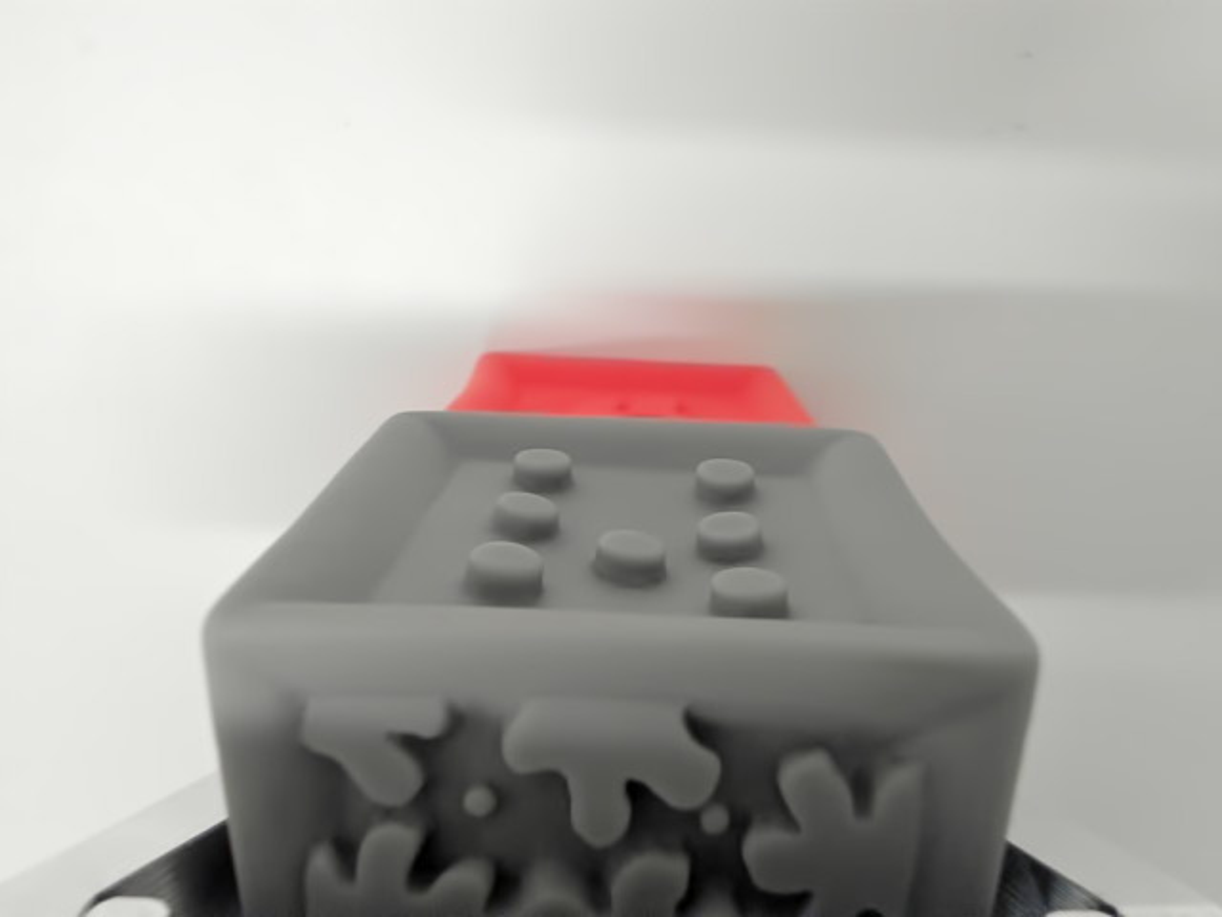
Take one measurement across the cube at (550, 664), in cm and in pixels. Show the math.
Physical size ≈ 5.8 cm
Opposite edges: (209, 664), (1035, 664)
Size in the image = 1035 − 209 = 826 px
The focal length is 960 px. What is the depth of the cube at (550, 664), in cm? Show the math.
Distance = focal length × physical size ÷ size in the image = 960 × 5.8 ÷ 826 = 6.7 cm
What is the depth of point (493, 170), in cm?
16.8
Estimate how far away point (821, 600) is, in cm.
7.6
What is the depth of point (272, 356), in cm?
17.8
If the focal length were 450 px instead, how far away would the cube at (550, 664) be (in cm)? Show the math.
Distance = focal length × physical size ÷ size in the image = 450 × 5.8 ÷ 826 = 3.2 cm
